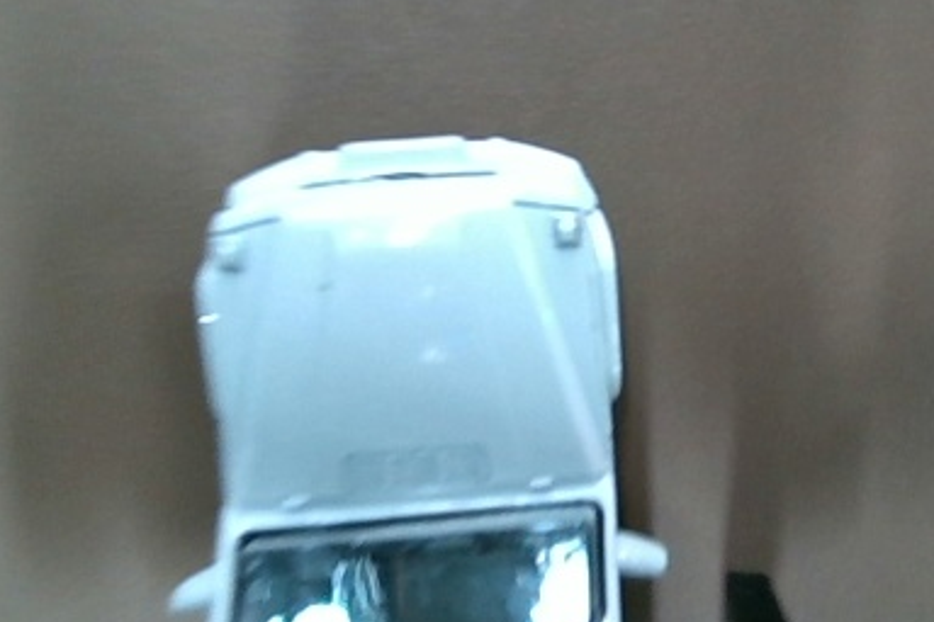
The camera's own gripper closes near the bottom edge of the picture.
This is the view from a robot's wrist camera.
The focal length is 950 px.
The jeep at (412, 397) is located 6.6 cm from the end effector's fingertips.
